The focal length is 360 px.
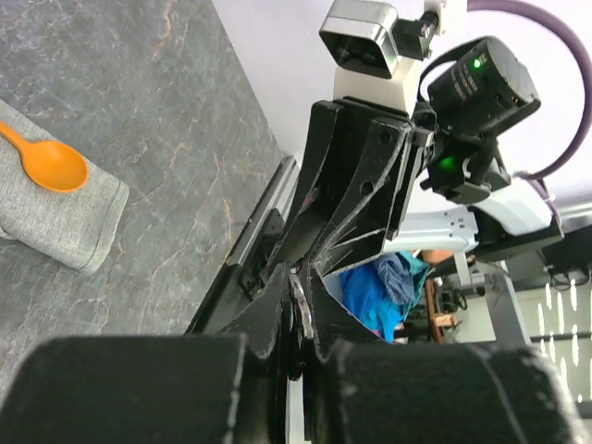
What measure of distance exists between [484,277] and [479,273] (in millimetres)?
17

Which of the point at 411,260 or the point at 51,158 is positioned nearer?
the point at 51,158

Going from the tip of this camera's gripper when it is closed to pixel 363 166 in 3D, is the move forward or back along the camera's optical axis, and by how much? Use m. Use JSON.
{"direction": "forward", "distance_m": 0.072}

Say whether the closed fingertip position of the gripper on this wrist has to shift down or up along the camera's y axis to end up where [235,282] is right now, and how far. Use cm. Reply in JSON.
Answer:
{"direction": "down", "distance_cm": 6.5}

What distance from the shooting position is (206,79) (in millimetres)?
565

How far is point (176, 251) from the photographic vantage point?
0.418 meters

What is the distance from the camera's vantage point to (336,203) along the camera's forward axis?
25.9 centimetres

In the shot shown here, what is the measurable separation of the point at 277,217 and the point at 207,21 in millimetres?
355

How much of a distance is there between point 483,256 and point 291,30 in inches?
20.45

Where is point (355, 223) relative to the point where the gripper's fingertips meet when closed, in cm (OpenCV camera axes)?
(3.8, -1.9, 9.5)

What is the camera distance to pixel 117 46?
403mm

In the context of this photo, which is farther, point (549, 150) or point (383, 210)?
point (549, 150)

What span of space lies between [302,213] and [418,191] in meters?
0.616

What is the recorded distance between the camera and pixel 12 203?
247 mm

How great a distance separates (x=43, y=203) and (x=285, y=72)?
1.811ft

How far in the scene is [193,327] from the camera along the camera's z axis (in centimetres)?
41.9

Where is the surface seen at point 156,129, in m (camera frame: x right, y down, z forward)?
(-0.174, -0.112, 0.434)

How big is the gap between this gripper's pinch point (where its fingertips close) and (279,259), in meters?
0.098

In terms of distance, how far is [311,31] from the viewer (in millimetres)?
668

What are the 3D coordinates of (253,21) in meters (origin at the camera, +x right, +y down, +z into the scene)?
(-0.088, -0.376, 0.671)

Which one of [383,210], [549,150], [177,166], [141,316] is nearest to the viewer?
[383,210]

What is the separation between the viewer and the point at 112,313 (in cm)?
32.4

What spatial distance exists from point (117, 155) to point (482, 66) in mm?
338

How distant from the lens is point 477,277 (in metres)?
0.992

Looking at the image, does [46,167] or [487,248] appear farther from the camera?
[487,248]

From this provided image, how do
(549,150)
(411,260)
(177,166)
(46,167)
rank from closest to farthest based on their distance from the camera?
(46,167), (177,166), (549,150), (411,260)

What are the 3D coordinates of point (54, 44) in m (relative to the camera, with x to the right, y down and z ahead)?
(-0.228, -0.165, 0.330)
